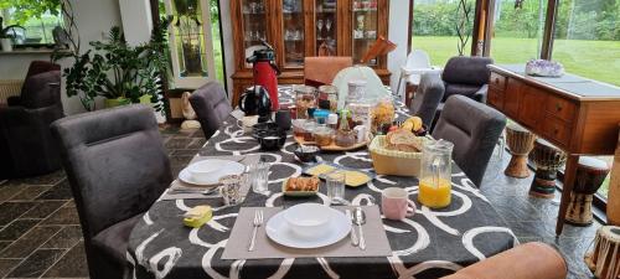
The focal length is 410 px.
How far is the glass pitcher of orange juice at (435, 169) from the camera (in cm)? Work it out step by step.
Opposite edges: (437, 139), (434, 208)
Actual size parallel to the image plane ≈ 21.0 cm
Size in pixels = √((437 - 434)² + (208 - 139)²) = 69 px
Distance = focal length · actual size / size in pixels = 410 · 21.0 / 69 = 124.8 cm
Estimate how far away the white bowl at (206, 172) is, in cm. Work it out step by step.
Opposite edges: (187, 169), (225, 169)
Actual size parallel to the image plane ≈ 13.7 cm
Size in pixels = 225 - 187 = 38 px
Distance = focal length · actual size / size in pixels = 410 · 13.7 / 38 = 147.8 cm
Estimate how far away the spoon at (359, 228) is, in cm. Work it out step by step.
Opposite edges: (358, 206), (361, 249)
Actual size parallel to the image plane ≈ 12.1 cm
Size in pixels = √((361 - 358)² + (249 - 206)²) = 43 px
Distance = focal length · actual size / size in pixels = 410 · 12.1 / 43 = 115.4 cm
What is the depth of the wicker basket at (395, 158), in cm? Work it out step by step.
Opposite edges: (369, 153), (422, 153)
Actual size parallel to the image plane ≈ 18.5 cm
Size in pixels = 422 - 369 = 53 px
Distance = focal length · actual size / size in pixels = 410 · 18.5 / 53 = 143.1 cm
